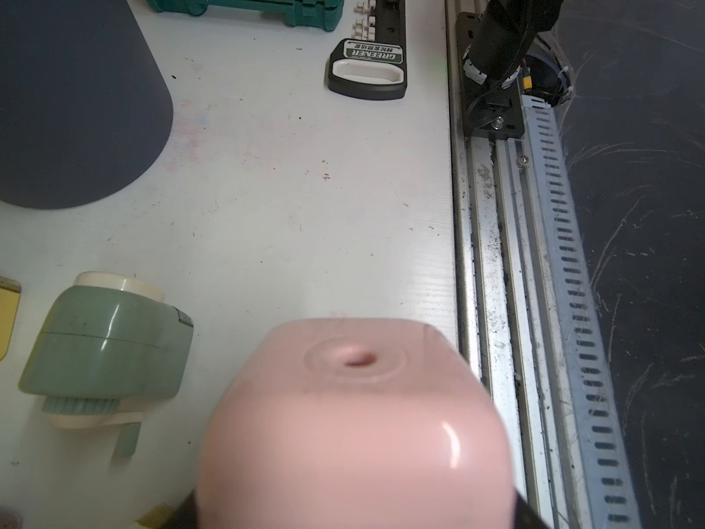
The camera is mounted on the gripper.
**Question:** Point (664, 132) is less than 230 mm from camera, true?
A: Yes
B: No
**Answer:** B

**Question:** Taking depth into account, what's the distance between point (532, 354) and point (640, 320)?
A: 32 mm
B: 61 mm
C: 118 mm
D: 16 mm
**Answer:** C

**Question:** From the viewpoint of this shot, is point (696, 335) under 180 mm away?
A: No
B: Yes
**Answer:** A

**Question:** Along the viewing direction, how far away is point (532, 354)?
A: 373 mm
B: 260 mm
**Answer:** B

**Question:** How far into the scene is point (640, 320), counting from the camera?
A: 546 mm
B: 276 mm
**Answer:** B

**Question:** how far apart point (145, 408) and point (558, 136)
A: 726 mm
B: 485 mm
**Answer:** B

**Question:** Would point (219, 298) be more than 600 mm from the camera in this shot?
A: Yes
B: No
**Answer:** B

**Question:** How far is point (145, 408) from me, looking through this camera?
A: 454 mm
B: 218 mm
C: 105 mm
**Answer:** B

